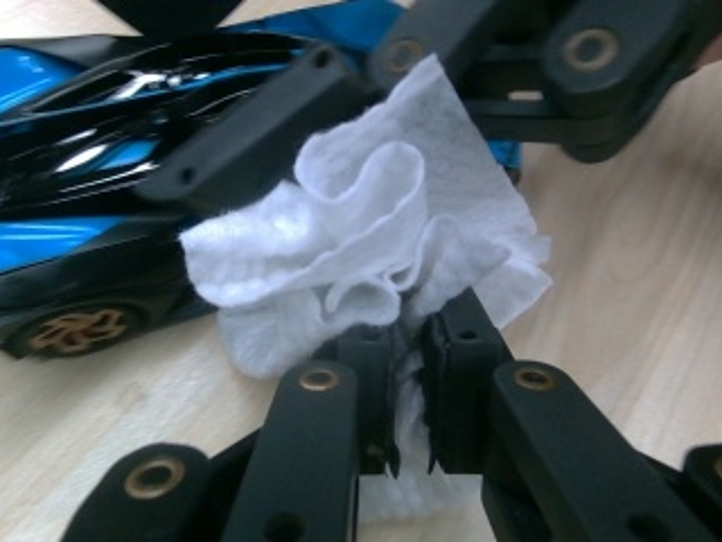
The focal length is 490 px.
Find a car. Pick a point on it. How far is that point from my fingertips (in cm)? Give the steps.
Where the fingertips would meet: pixel (394, 303), depth ≈ 11.4 cm
Car: pixel (28, 256), depth ≈ 8.4 cm
Ahead = object depth - fingertip depth = 8.4 - 11.4 = -3.0 cm
Right of the fingertips ≈ -6.5 cm
Down from the fingertips ≈ -1.0 cm
Distance = √(ahead² + right² + down²) = √((-3.0)² + (-6.5)² + (-1.0)²) = 7.2 cm
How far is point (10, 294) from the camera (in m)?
0.080
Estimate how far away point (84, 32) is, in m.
0.145
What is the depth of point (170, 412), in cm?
10.2
